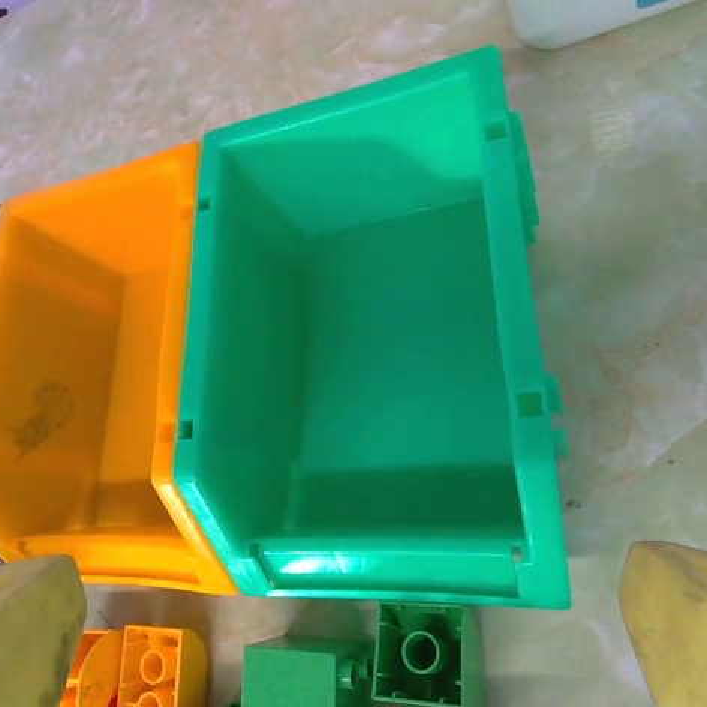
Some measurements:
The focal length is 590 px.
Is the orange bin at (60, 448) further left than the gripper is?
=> Yes
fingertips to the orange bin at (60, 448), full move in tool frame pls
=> Left 14.4 cm / down 9.8 cm / forward 17.7 cm
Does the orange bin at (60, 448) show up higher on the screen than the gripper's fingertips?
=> Yes
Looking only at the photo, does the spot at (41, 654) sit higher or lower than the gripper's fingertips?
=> Lower
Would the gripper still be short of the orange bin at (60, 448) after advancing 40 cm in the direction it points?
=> No
